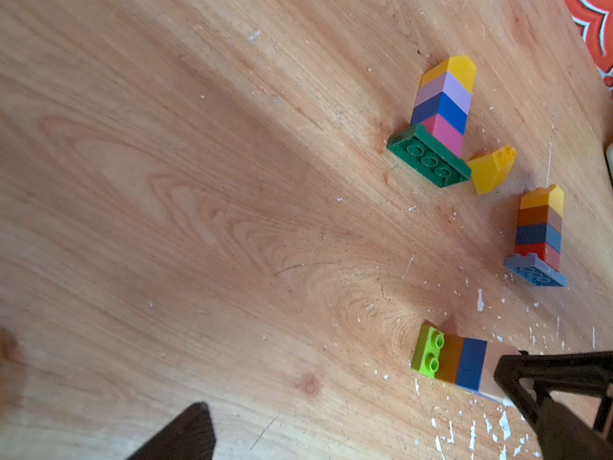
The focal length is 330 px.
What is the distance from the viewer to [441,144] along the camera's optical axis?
0.744 ft

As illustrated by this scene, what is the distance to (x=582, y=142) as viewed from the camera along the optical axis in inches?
16.17

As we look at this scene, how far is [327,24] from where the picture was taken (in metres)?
0.233

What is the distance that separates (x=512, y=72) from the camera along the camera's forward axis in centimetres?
34.1

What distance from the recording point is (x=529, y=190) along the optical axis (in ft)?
1.094

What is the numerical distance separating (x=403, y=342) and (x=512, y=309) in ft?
0.482

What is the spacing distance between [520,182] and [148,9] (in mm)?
348

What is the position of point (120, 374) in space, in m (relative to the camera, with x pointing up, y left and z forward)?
(-0.059, 0.079, 0.164)

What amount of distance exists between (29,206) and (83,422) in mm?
86

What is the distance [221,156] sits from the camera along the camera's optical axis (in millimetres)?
193

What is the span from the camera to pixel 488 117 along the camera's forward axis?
31.1cm

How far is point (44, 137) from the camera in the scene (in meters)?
0.163

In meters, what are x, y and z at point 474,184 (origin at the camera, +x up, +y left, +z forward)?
(0.041, -0.159, 0.287)

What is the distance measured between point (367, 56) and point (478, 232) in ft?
0.569

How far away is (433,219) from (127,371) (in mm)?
216

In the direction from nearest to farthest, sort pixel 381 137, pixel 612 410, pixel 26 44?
pixel 612 410 → pixel 26 44 → pixel 381 137

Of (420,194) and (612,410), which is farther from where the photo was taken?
(420,194)

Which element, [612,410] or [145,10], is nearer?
[612,410]

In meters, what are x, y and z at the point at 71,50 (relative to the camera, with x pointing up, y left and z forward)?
(0.074, 0.101, 0.170)

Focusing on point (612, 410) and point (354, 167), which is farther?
point (354, 167)

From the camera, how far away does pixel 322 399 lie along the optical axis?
0.663ft

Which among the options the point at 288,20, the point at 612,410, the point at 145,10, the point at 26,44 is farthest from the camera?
the point at 288,20

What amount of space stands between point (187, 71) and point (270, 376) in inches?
6.30
